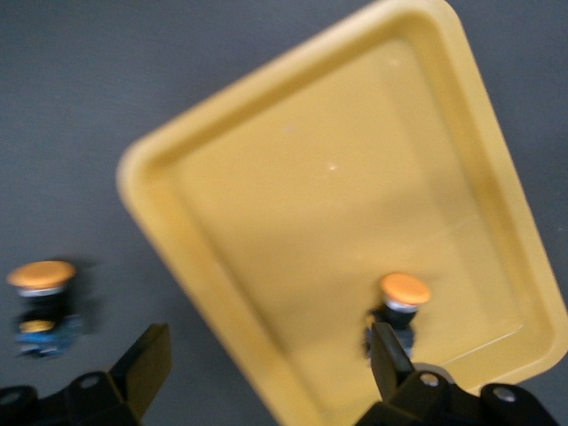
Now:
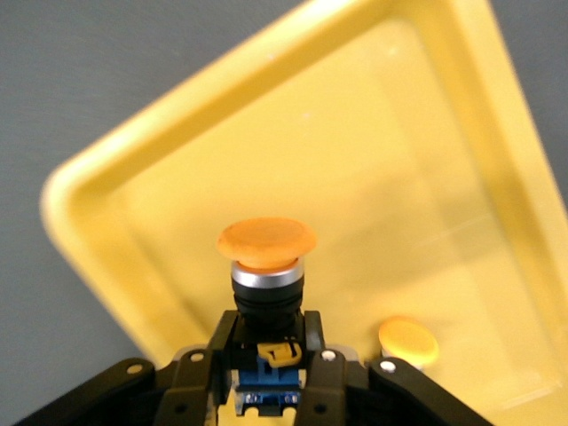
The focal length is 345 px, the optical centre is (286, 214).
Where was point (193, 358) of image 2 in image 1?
on the gripper
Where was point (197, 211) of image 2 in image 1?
[240, 184]
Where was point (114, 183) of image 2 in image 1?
[177, 159]
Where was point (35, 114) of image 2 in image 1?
[112, 104]
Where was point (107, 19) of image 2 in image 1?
[180, 31]
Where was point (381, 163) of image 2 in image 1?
[385, 147]
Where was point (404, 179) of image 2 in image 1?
[402, 160]
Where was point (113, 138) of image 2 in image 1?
[186, 121]
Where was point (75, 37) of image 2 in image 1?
[153, 44]
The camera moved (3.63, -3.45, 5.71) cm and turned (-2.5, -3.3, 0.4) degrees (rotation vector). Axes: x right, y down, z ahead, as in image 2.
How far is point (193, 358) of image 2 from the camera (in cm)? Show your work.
In image 1: it moves with the camera, so can't triangulate
Depth: about 11.7 cm
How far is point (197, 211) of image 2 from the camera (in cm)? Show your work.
In image 1: (240, 184)
Lens distortion: small
Corrected for the turn = (240, 184) rotated by (2.5, 3.3, -0.4) degrees = (260, 169)
Shift in x = 260 - 197 = 63 px
Pixels from centre = 260 - 286 = -26 px
Depth = (focal length * move right - pixels from centre * move ahead) / shift = (345 * 3.63 - (-26) * 5.71) / 63 = (1252.35 - (-148.46)) / 63 = 1400.81 / 63 = 22.2 cm
